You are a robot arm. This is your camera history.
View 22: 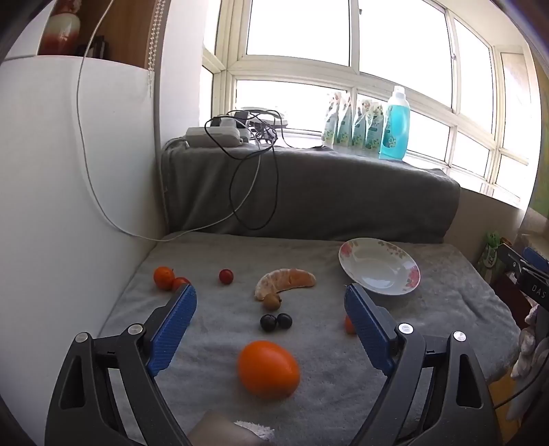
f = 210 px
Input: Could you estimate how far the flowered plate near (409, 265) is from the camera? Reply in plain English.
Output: The z-distance from the camera to the flowered plate near (409, 265) is 0.372 m.
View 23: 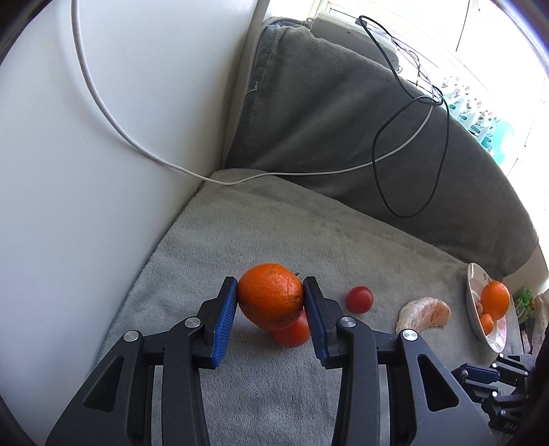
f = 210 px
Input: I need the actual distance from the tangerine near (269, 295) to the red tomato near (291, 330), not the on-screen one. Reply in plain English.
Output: The actual distance between the tangerine near (269, 295) and the red tomato near (291, 330) is close to 0.037 m.
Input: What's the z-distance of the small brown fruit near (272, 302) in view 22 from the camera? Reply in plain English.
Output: Looking through the camera, the small brown fruit near (272, 302) in view 22 is about 0.302 m away.
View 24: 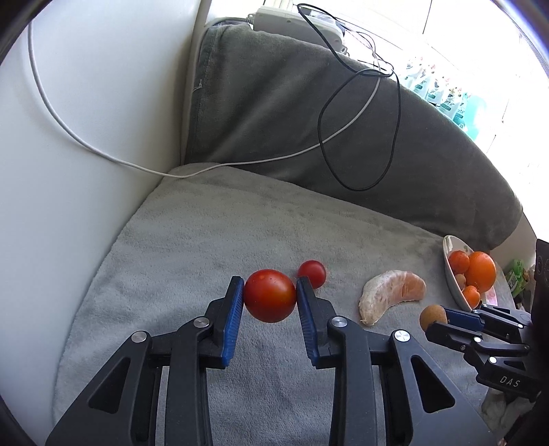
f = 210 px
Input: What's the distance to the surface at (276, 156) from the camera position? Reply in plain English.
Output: The estimated depth of the surface at (276, 156) from the camera is 0.284 m.
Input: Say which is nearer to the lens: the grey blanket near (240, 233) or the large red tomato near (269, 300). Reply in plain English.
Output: Of the two, the grey blanket near (240, 233) and the large red tomato near (269, 300), the one nearest the camera is the large red tomato.
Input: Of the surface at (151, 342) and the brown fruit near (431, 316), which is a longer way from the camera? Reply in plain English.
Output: In terms of distance to the camera, between the surface at (151, 342) and the brown fruit near (431, 316) the larger belongs to the brown fruit near (431, 316).
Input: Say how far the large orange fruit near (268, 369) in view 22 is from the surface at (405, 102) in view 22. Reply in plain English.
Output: The 3D distance between the large orange fruit near (268, 369) in view 22 and the surface at (405, 102) in view 22 comes to 0.939 m.
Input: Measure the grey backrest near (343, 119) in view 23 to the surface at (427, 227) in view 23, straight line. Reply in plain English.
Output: The actual distance between the grey backrest near (343, 119) in view 23 and the surface at (427, 227) in view 23 is close to 0.241 m.
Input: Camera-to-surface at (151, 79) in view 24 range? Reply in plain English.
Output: The range from the camera to the surface at (151, 79) in view 24 is 0.142 m.
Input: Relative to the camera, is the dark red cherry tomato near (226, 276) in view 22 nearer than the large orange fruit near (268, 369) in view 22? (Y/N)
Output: N.
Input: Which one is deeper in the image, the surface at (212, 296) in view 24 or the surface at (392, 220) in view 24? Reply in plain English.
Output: Depth comparison of the surface at (392, 220) in view 24 and the surface at (212, 296) in view 24: the farther is the surface at (392, 220) in view 24.
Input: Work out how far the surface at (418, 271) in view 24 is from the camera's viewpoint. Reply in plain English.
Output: The surface at (418, 271) in view 24 has a depth from the camera of 0.231 m.
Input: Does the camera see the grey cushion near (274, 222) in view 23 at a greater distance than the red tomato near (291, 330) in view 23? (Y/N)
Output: Y.
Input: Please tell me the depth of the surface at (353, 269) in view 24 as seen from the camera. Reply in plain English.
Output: Looking through the camera, the surface at (353, 269) in view 24 is about 0.209 m away.
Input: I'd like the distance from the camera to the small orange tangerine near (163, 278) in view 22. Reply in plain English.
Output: The small orange tangerine near (163, 278) in view 22 sits 0.310 m from the camera.
